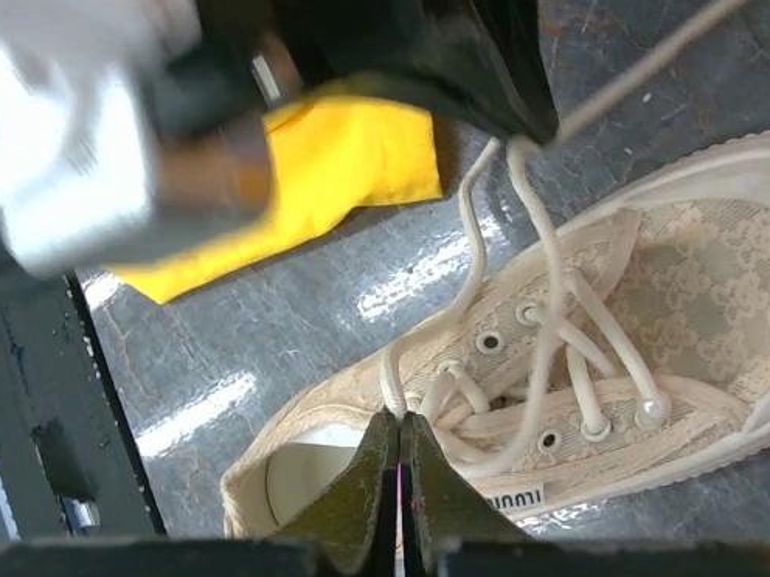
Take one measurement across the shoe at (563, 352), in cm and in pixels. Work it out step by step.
Physical span ≈ 8.4 cm
Endpoints: (513, 261), (639, 489)
Apparent span = sqrt((639 - 513)^2 + (489 - 261)^2) = 260 px
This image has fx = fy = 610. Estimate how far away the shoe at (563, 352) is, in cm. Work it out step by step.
Depth = focal length * physical span / apparent span = 610 * 8.4 / 260 = 19.7 cm
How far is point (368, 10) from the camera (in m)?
0.11
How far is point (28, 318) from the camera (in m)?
0.38
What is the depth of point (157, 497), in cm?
34.2
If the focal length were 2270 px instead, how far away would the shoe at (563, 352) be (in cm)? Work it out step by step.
Depth = focal length * physical span / apparent span = 2270 * 8.4 / 260 = 73.3 cm
